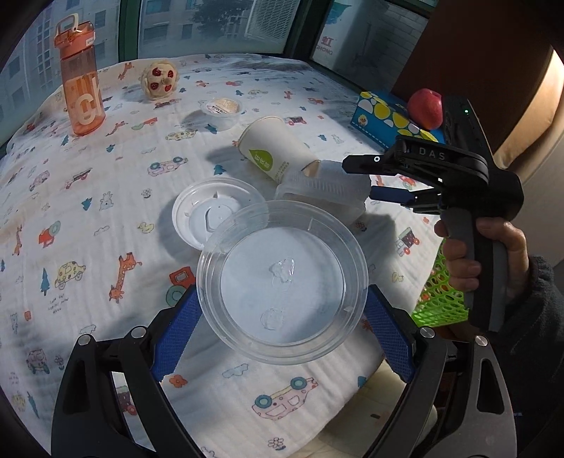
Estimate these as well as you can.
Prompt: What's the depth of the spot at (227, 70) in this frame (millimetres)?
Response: 477 millimetres

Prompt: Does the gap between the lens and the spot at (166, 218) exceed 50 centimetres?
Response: Nope

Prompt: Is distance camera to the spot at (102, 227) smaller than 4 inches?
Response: Nope

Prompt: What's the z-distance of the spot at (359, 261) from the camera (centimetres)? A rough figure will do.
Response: 12 centimetres

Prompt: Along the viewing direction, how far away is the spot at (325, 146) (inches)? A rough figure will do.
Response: 13 inches

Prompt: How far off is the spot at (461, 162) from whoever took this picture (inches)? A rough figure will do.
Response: 5 inches

